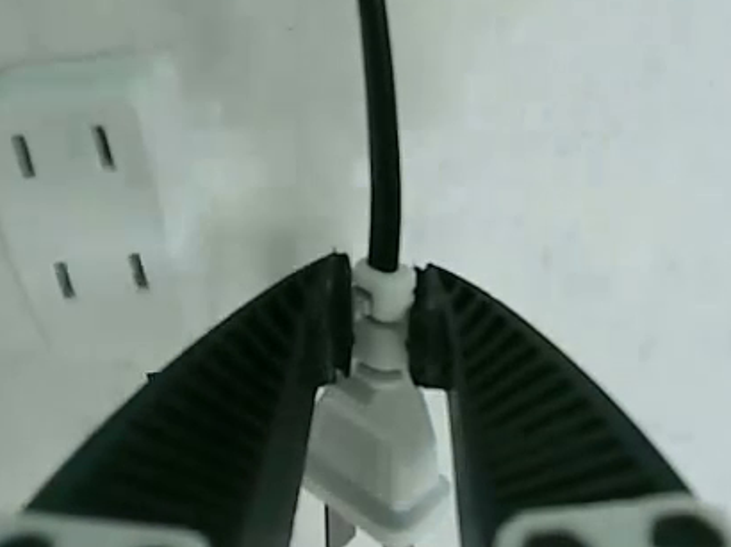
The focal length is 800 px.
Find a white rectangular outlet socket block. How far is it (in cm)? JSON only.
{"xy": [72, 205], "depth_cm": 14.8}
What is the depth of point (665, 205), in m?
0.154
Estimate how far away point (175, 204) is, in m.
0.149
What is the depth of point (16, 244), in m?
0.150
